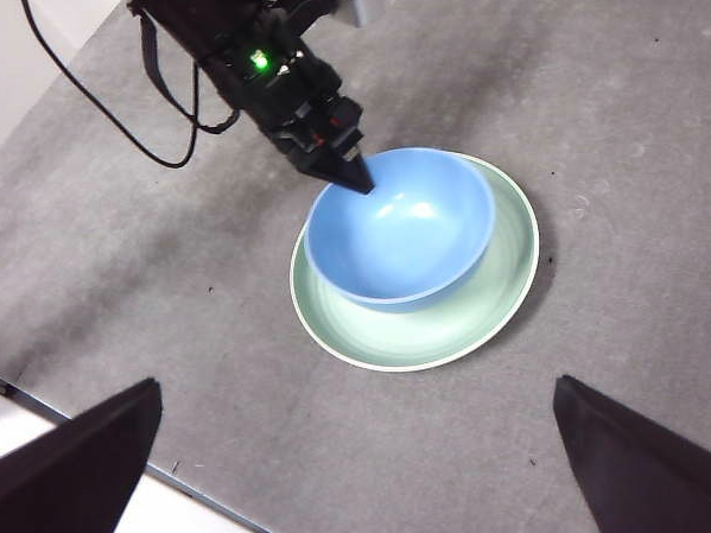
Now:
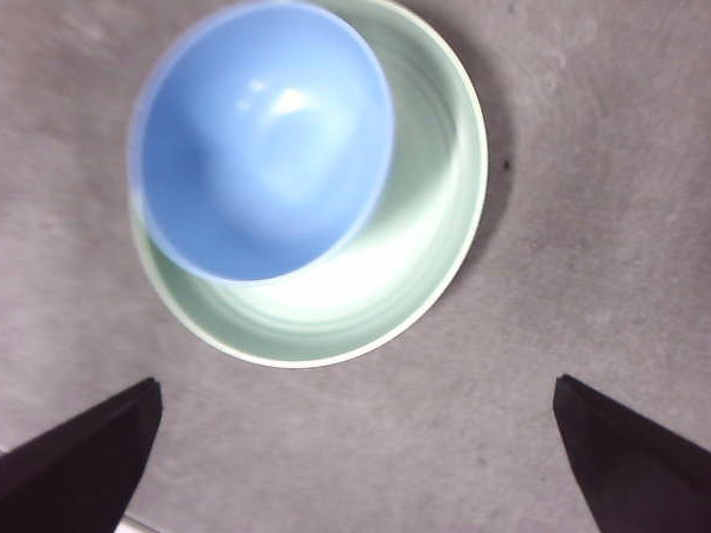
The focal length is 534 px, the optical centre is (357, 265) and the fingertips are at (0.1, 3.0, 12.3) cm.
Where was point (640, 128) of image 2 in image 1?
[640, 242]
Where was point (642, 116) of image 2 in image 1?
[641, 235]
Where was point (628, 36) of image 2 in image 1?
[629, 190]
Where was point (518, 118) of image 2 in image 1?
[558, 232]
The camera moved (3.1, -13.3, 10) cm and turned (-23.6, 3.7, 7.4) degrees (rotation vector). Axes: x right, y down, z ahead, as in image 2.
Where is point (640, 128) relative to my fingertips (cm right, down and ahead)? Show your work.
In image 1: (640, 242)
Lens distortion: small
Corrected for the turn = (640, 242) rotated by (23.6, -3.7, -7.4) degrees = (608, -31)
Parallax in y = -31 - 128 = -159 px
Pixels from centre = -31 - 265 = -296 px
Depth = (focal length * move down - pixels from centre * move ahead) / parallax = (534 * (-13.3) - (-296) * 10) / (-159) = (-7102.2 - (-2960)) / (-159) = -4142.2 / (-159) = 26.1 cm
Right of the camera = (x - centre x) * depth / focal length = (640 - 357) * 26.1 / 534 = 13.8 cm
Down from the camera = (y - centre y) * depth / focal length = (128 - 265) * 26.1 / 534 = -6.7 cm
Offset = (right, down, depth) - fingertips = (13.8, -6.7, 26.1) - (0.1, 3.0, 12.3) = (13.7, -9.7, 13.8) cm
Would the fingertips close on that exact spot? no
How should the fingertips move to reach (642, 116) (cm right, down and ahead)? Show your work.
In image 1: (641, 235)
Lens distortion: small
Corrected for the turn = (641, 235) rotated by (23.6, -3.7, -7.4) degrees = (610, -39)
Parallax in y = -39 - 116 = -155 px
Pixels from centre = -39 - 265 = -304 px
Depth = (focal length * move down - pixels from centre * move ahead) / parallax = (534 * (-13.3) - (-304) * 10) / (-155) = (-7102.2 - (-3040)) / (-155) = -4062.2 / (-155) = 26.2 cm
Right of the camera = (x - centre x) * depth / focal length = (642 - 357) * 26.2 / 534 = 14.0 cm
Down from the camera = (y - centre y) * depth / focal length = (116 - 265) * 26.2 / 534 = -7.3 cm
Offset = (right, down, depth) - fingertips = (14.0, -7.3, 26.2) - (0.1, 3.0, 12.3) = (13.9, -10.3, 13.9) cm
Would the fingertips close on that exact spot? no
